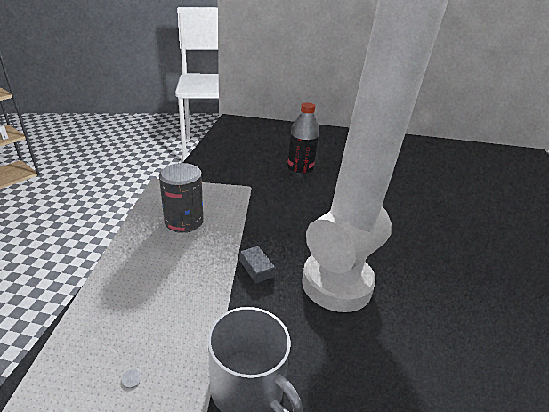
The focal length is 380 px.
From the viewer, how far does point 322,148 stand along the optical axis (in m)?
1.025

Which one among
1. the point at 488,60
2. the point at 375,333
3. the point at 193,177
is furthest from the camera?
the point at 488,60

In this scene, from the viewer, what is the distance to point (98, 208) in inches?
75.77

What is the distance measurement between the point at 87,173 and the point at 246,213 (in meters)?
1.824

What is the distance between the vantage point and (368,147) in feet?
1.440

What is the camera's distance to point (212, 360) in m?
0.391

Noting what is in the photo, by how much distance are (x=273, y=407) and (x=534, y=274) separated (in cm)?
50.7

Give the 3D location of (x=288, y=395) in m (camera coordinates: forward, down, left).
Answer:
(0.378, 0.187, -0.013)

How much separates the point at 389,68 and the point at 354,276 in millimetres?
289

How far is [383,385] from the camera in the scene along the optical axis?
47.6cm

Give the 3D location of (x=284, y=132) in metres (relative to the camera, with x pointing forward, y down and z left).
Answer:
(1.099, -0.212, -0.026)

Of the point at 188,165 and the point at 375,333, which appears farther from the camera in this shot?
the point at 188,165

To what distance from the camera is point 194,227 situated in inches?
26.97

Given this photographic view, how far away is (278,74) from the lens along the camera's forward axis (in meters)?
1.101

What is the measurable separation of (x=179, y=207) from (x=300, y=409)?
38.5cm

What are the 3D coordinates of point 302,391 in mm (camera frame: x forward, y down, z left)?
(458, 221, -32)

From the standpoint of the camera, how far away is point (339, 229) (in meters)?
0.495

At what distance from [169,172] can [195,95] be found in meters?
1.623

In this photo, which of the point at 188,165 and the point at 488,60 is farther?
the point at 488,60

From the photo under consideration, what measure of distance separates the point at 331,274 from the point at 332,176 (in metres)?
0.385

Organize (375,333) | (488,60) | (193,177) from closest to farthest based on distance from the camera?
(375,333)
(193,177)
(488,60)

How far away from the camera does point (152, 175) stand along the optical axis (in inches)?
88.31
